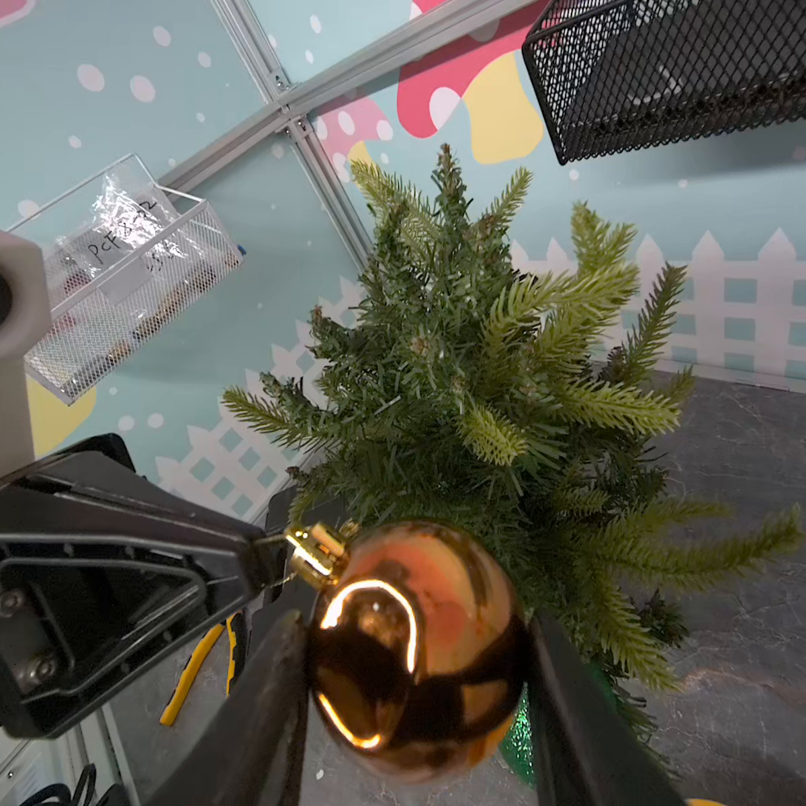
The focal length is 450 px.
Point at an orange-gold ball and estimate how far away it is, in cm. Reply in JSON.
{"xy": [416, 622], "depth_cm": 7.7}
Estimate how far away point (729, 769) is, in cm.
32.2
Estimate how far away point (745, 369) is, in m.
0.548
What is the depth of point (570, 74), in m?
0.283
